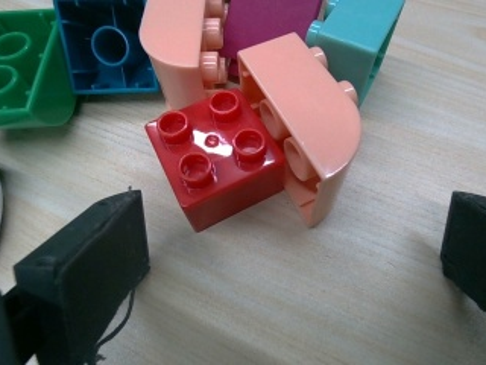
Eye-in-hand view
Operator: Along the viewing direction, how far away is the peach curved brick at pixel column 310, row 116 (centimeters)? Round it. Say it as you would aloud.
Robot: eight centimetres
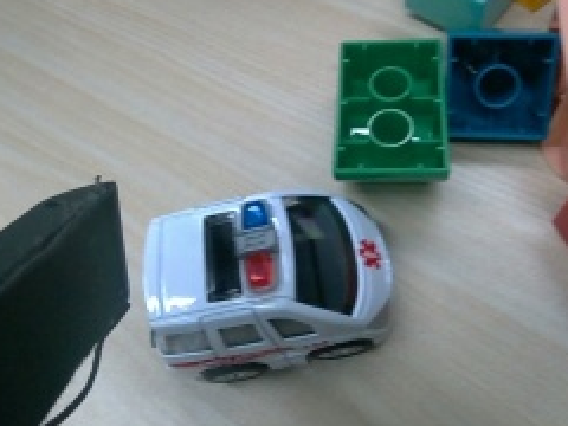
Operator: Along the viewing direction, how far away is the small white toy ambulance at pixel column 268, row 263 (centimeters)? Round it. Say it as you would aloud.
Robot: twelve centimetres
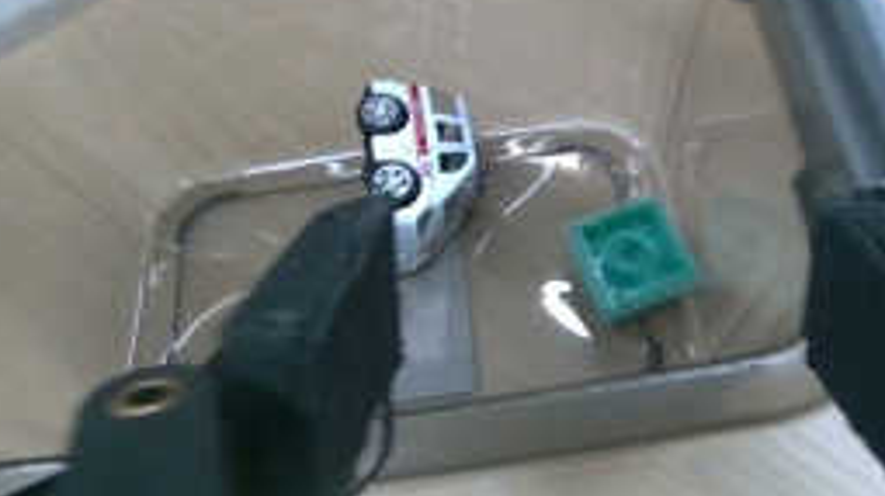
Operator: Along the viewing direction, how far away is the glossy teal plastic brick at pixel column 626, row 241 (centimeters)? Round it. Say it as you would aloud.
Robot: twenty-five centimetres
